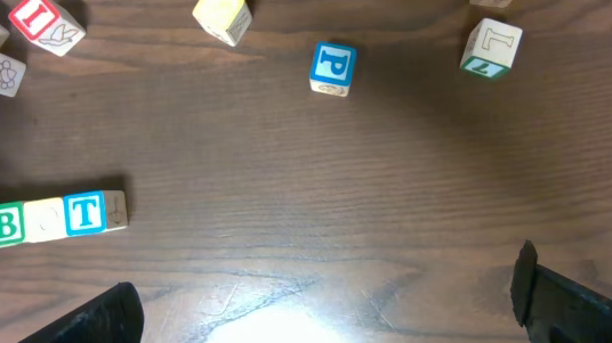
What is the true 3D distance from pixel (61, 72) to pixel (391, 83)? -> 0.275 meters
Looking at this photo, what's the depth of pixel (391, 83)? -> 0.298 meters
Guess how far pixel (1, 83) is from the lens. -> 0.301 meters
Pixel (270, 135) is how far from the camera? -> 0.302 meters
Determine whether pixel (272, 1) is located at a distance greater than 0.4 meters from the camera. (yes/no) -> no
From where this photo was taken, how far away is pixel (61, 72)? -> 0.316 meters
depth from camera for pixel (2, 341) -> 0.305 meters
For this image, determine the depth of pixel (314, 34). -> 0.305 meters
